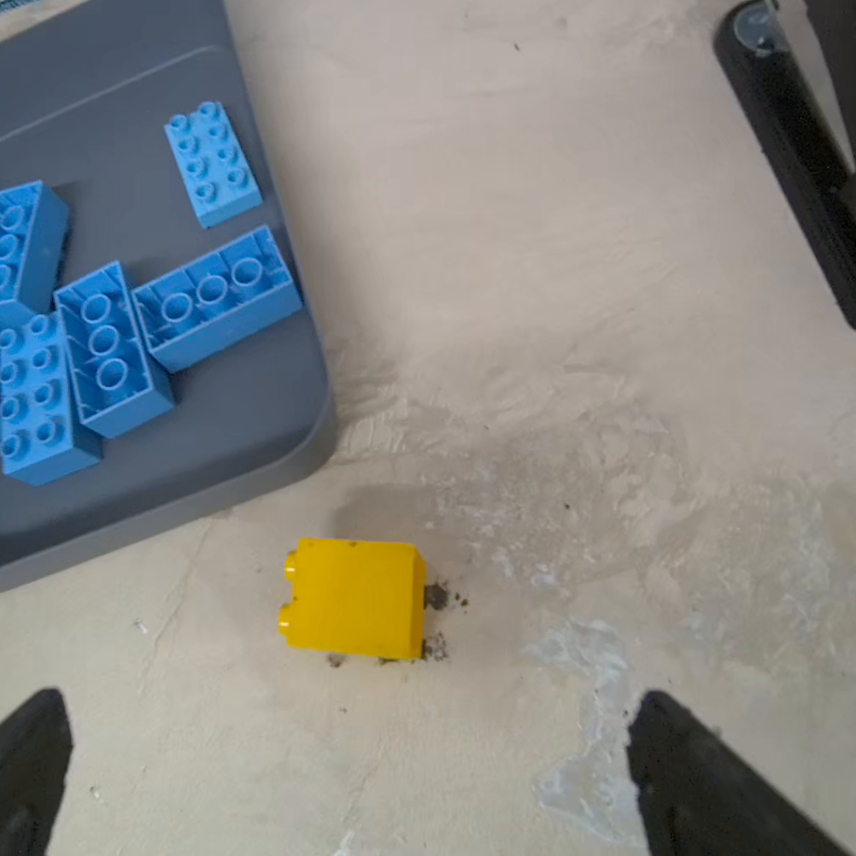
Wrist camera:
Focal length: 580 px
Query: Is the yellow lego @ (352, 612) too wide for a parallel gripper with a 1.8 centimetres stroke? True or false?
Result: true
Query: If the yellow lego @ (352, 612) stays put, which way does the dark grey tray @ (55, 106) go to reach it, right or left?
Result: right
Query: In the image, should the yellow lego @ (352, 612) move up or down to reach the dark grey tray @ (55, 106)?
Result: up
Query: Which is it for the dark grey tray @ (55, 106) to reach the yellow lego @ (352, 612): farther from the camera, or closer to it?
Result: closer
